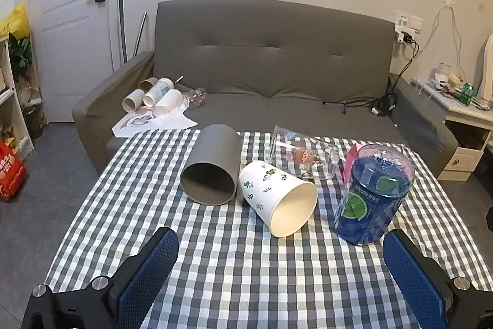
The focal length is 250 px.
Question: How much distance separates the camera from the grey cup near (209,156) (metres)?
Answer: About 0.287 metres.

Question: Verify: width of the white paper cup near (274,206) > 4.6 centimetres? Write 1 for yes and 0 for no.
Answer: 1

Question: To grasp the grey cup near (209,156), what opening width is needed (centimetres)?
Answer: About 6.5 centimetres.

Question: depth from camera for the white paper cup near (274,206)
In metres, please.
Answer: About 0.252 metres.

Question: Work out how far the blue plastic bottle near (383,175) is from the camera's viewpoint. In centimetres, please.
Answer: About 23.7 centimetres.

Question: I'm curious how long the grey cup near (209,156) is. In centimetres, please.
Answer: About 11.2 centimetres.

